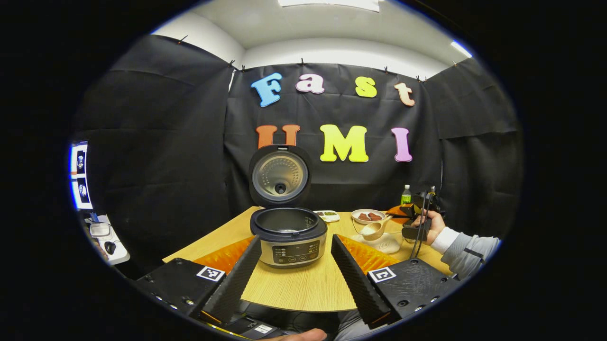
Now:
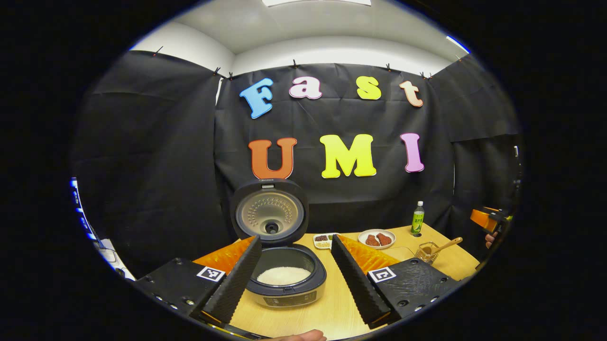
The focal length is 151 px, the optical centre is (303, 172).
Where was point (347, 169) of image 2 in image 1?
[343, 155]
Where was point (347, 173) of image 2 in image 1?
[342, 158]
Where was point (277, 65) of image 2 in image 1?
[286, 62]
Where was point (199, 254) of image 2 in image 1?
[199, 232]
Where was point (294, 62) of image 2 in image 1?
[301, 61]
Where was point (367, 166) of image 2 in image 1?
[361, 153]
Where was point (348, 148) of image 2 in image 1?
[344, 136]
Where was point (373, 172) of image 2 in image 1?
[366, 159]
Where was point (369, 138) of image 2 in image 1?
[363, 129]
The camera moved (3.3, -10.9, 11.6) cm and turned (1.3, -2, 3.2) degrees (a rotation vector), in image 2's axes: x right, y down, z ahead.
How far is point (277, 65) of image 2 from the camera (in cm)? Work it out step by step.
Match in image 1: (286, 62)
Lens distortion: too large to triangulate
Estimated depth ≈ 90.9 cm
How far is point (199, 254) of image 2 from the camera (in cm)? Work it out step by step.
Match in image 1: (199, 232)
Lens distortion: too large to triangulate
Estimated depth ≈ 66.1 cm
